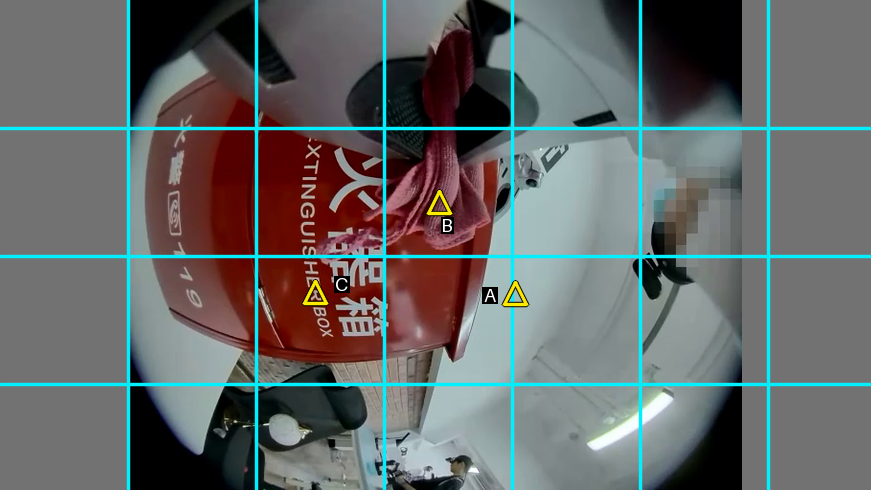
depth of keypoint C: 9.3 cm.
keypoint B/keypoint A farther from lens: Keypoint A.
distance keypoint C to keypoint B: 12.2 cm.
